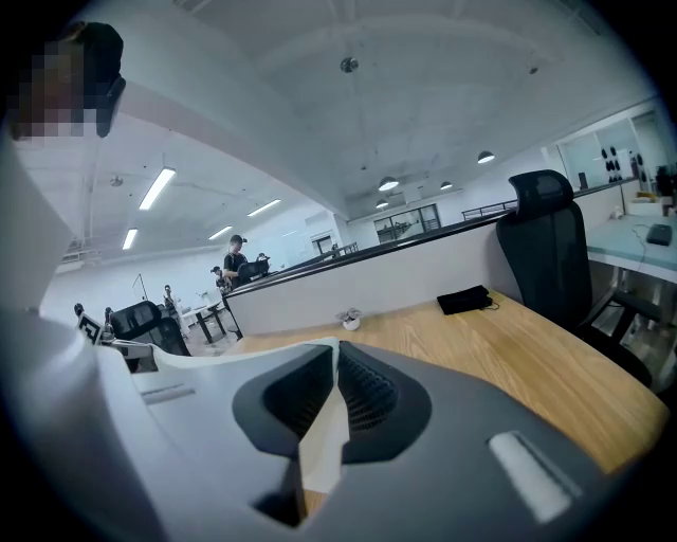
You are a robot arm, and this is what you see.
From the lens, the spot at [361, 224] is about 580cm away.
The distance between the lens and the spot at [385, 273] is 61cm.
Of the spot at [306, 121] and the spot at [457, 365], the one farther from the camera is the spot at [306, 121].
The distance from the camera to the spot at [350, 227] is 587cm.
The estimated distance from the spot at [306, 121] to the spot at [457, 365] is 348cm.
Of the spot at [292, 365] and the spot at [213, 159], the shallower in depth is the spot at [292, 365].
